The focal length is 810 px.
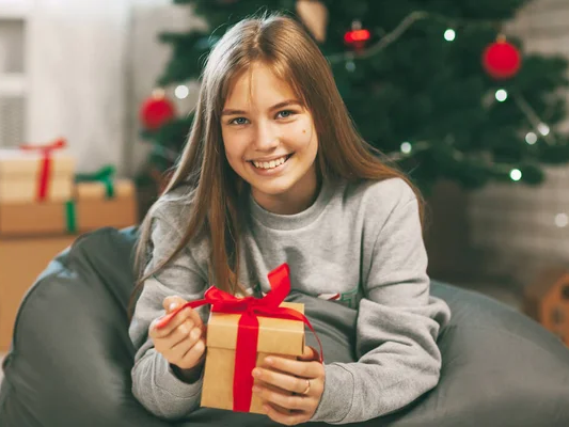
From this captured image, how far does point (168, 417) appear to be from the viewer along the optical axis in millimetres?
1306

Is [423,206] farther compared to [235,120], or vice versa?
[423,206]

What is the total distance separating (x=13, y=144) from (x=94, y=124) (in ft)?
1.03

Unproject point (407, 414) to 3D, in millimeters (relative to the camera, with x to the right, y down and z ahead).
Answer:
(196, 321, 1287)

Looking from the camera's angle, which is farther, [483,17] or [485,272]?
[485,272]

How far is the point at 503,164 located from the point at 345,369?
1.65 metres

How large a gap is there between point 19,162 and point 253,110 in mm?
1484

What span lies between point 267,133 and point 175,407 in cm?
45

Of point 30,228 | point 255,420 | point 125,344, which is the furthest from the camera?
point 30,228

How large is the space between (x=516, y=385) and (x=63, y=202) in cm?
166

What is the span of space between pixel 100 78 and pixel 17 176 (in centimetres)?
72

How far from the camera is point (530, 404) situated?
54.0 inches

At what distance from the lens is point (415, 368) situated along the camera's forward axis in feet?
4.20

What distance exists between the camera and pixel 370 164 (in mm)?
1441

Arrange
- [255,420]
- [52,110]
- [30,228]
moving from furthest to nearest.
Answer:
[52,110] > [30,228] > [255,420]

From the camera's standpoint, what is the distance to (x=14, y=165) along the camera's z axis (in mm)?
2524

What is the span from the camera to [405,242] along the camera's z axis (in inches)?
54.1

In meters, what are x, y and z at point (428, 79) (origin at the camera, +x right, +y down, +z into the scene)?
(0.47, -0.44, 2.64)

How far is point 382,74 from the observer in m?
2.68

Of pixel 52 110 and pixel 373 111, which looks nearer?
pixel 373 111

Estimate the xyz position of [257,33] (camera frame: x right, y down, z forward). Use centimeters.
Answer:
(-4, -29, 132)

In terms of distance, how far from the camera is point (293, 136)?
1.30 metres

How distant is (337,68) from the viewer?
2448 mm
